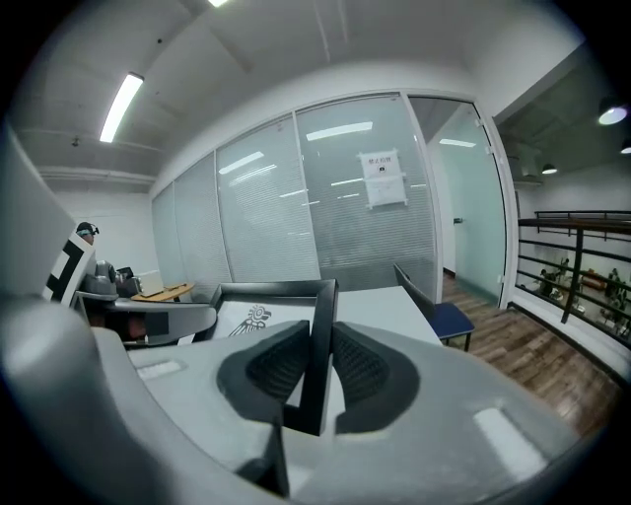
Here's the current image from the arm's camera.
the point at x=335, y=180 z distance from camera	4.1 feet
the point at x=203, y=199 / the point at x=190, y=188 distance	1.3 feet
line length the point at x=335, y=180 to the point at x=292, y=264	2.9 feet
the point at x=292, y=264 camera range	4.7 feet
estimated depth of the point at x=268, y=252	4.8 feet
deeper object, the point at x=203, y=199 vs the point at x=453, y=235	The point at x=453, y=235
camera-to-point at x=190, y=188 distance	5.4 feet
